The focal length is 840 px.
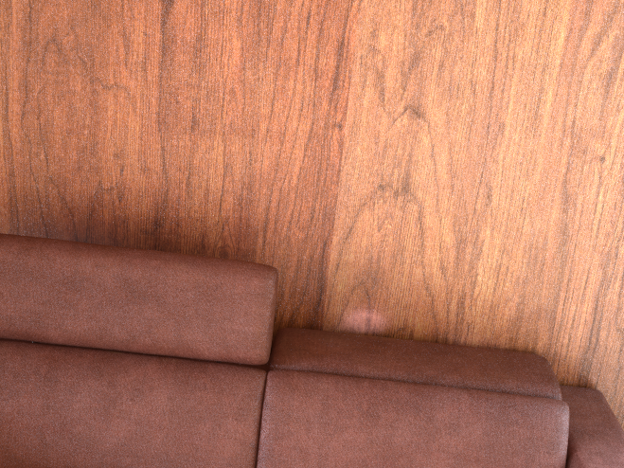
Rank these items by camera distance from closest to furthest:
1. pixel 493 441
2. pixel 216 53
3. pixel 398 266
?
1. pixel 493 441
2. pixel 216 53
3. pixel 398 266

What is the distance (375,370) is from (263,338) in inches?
10.0

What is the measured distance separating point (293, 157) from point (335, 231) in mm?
192

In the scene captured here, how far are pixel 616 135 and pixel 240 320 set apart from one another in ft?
2.95

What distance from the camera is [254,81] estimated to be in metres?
1.81

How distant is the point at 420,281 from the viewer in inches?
75.8

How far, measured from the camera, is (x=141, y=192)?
1898mm

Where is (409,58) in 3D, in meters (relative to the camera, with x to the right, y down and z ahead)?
(0.20, -0.37, 1.77)

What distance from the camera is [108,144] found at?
6.13 ft

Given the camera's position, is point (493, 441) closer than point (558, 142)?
Yes

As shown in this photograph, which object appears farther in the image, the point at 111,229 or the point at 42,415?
the point at 111,229

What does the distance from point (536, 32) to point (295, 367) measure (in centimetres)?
86

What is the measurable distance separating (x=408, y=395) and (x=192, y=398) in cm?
44

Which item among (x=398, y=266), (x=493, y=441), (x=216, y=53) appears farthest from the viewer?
(x=398, y=266)

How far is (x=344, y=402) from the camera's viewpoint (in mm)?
1704

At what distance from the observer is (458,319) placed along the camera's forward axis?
1.95m

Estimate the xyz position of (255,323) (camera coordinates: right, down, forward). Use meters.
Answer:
(-0.12, 0.18, 1.72)

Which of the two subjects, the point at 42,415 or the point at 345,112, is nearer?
the point at 42,415

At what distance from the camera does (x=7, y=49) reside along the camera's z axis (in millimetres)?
1815

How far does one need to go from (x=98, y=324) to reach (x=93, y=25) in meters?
0.61

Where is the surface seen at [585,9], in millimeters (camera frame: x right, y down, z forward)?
(561, -459, 1717)

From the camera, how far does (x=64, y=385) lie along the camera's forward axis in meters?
1.71

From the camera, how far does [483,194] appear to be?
185 cm
